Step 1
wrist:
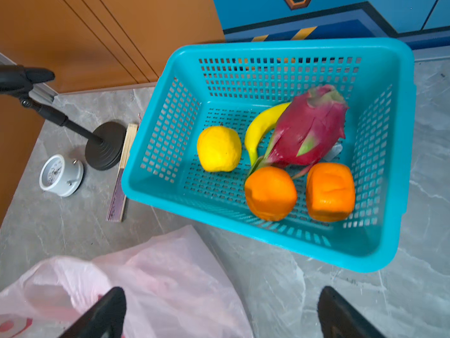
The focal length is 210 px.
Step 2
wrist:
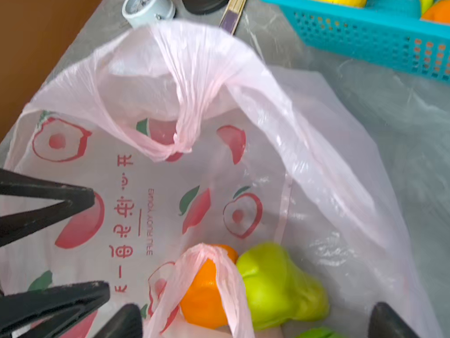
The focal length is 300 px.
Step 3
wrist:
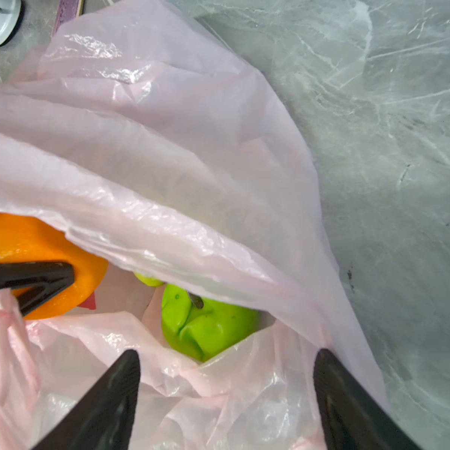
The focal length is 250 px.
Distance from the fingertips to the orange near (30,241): 0.113 m.
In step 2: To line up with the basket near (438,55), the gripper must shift right.
